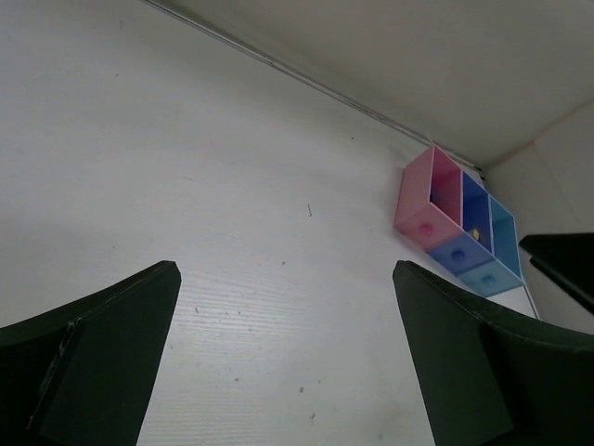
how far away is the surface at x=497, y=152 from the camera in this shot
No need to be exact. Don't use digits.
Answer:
eighty-nine centimetres
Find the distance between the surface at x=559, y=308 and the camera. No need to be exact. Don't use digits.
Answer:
seventy-four centimetres
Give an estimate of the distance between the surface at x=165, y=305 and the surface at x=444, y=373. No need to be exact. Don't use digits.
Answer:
ten centimetres
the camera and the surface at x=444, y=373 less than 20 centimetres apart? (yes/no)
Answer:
yes
